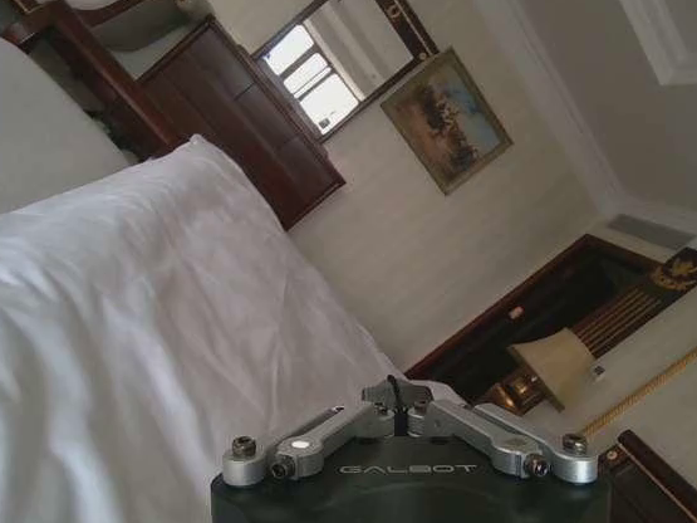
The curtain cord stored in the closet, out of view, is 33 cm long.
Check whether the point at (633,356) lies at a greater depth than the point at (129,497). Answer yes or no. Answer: Yes
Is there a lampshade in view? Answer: Yes, there is.
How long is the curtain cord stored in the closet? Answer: The curtain cord in the closet is 33 cm long.
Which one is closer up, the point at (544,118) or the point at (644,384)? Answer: point at (644,384)
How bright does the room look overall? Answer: Fairly dim, with muted light.
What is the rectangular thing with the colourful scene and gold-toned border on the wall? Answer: It is a framed painting.
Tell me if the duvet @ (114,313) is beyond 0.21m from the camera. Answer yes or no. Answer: Yes
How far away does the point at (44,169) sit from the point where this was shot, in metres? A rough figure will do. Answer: 0.9
